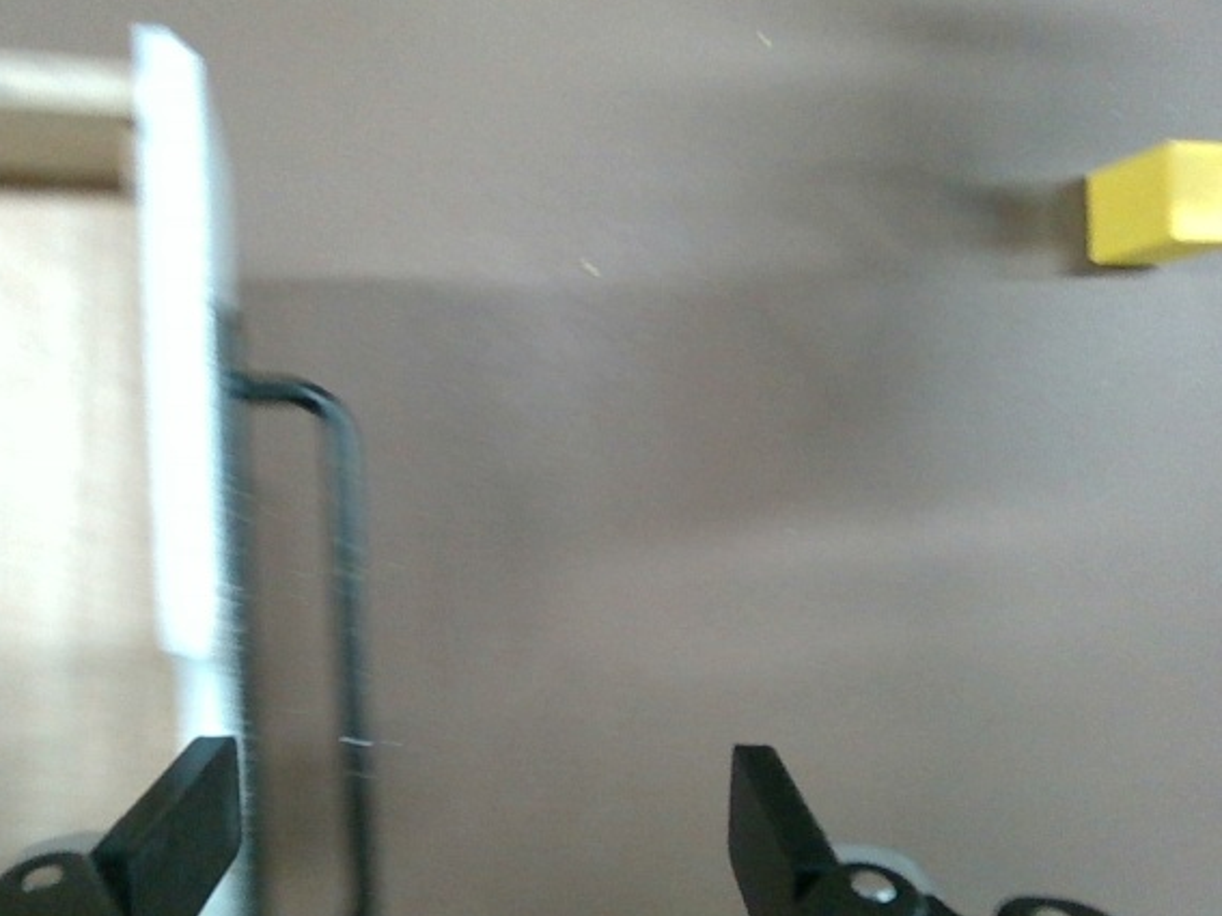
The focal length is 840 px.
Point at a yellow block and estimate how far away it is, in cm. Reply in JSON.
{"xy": [1158, 199], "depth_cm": 42.5}
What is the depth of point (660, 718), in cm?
40.5
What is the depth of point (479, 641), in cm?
38.7
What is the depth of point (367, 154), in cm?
37.8
